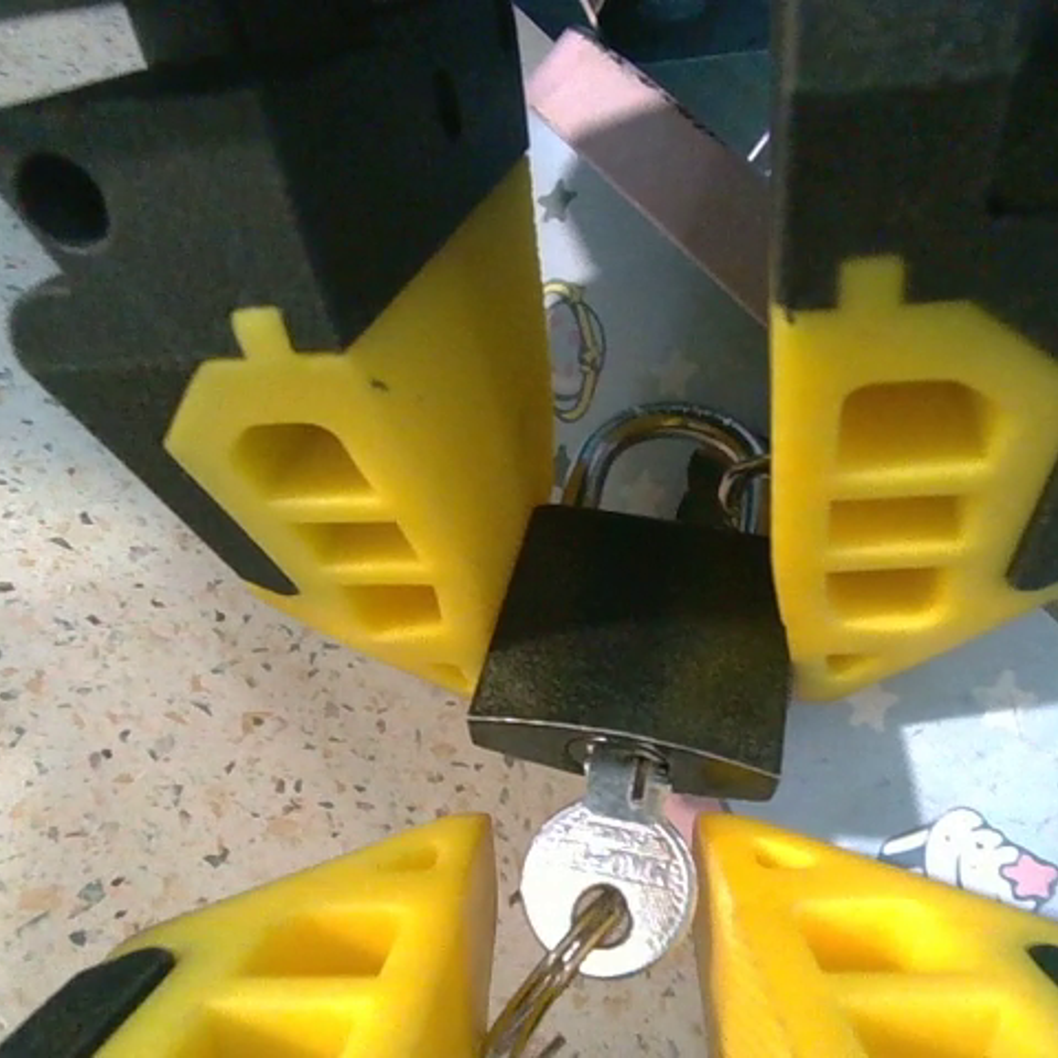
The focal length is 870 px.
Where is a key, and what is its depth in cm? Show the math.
Position in the image: (613, 838)
Endpoints: (547, 820), (693, 911)
Apparent size = sqrt((693 - 547)**2 + (911 - 820)**2) = 172 px
Physical size ~ 1.7 cm
Distance from the camera = focal length * physical size / apparent size = 870 * 1.7 / 172 = 8.6 cm
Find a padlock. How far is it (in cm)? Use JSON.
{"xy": [638, 633], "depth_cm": 9.1}
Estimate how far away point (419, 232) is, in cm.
6.8
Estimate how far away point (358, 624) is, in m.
0.088
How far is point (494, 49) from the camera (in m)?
0.085
